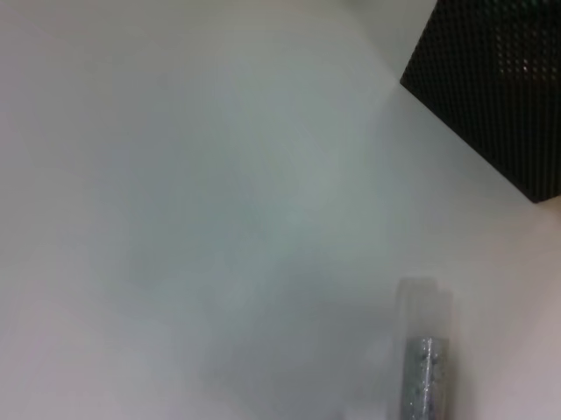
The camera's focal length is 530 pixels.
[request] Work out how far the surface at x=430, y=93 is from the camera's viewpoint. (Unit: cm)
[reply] About 20.0 cm
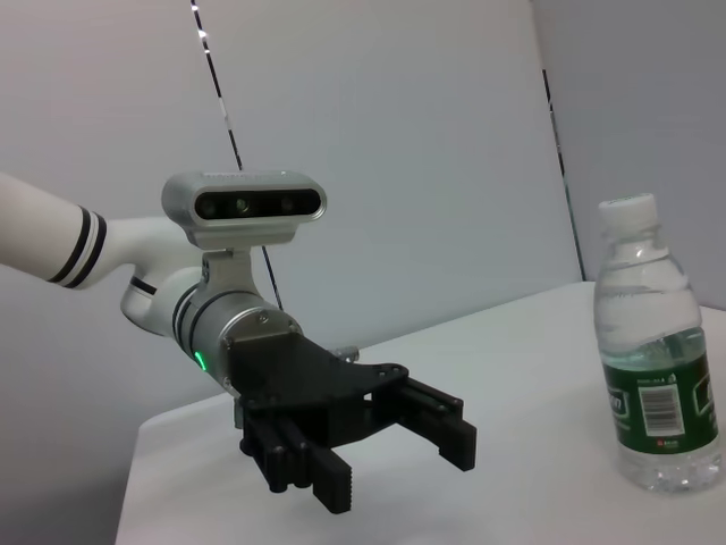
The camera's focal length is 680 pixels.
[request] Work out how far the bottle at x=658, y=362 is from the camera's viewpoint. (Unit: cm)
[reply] About 40.0 cm
